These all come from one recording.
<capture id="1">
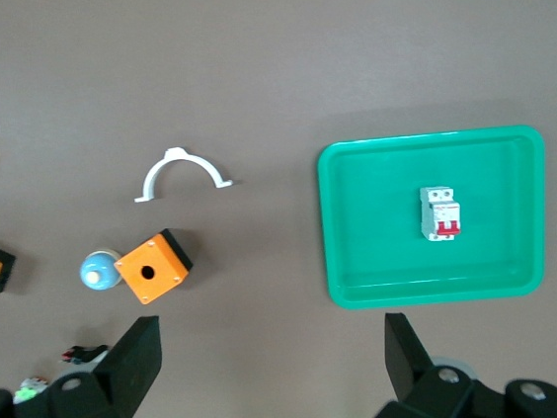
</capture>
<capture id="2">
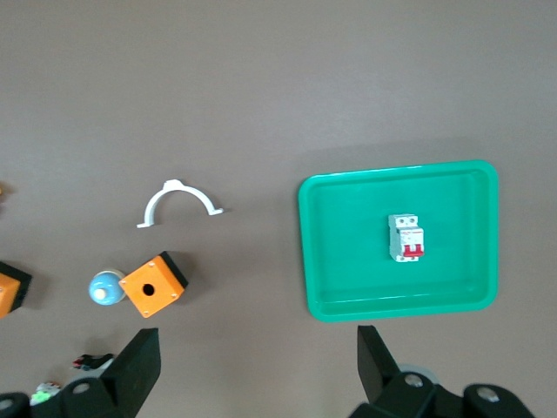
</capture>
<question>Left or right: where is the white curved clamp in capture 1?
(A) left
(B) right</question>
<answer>(A)</answer>
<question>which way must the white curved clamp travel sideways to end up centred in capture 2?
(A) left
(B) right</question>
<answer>(B)</answer>
